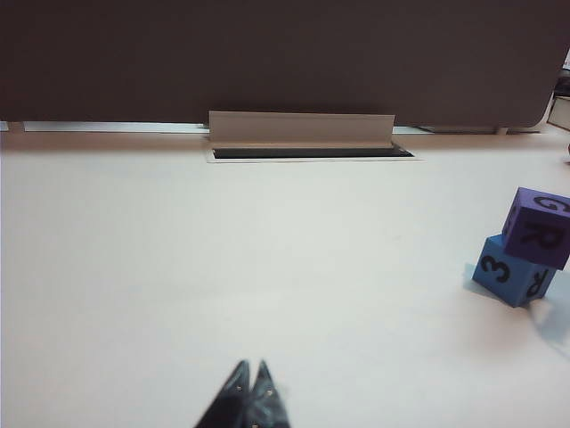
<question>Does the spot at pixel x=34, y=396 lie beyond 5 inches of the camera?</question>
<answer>yes</answer>
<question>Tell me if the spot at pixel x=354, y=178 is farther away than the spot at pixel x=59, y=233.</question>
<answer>yes</answer>
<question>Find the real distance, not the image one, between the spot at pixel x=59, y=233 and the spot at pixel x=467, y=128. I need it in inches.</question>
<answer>about 33.5 inches</answer>
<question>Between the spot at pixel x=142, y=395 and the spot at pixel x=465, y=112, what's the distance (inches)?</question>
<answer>about 34.0 inches</answer>
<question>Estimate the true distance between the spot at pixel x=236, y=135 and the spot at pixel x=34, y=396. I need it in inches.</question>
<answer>about 21.7 inches</answer>
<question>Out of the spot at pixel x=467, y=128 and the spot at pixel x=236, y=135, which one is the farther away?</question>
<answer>the spot at pixel x=467, y=128</answer>
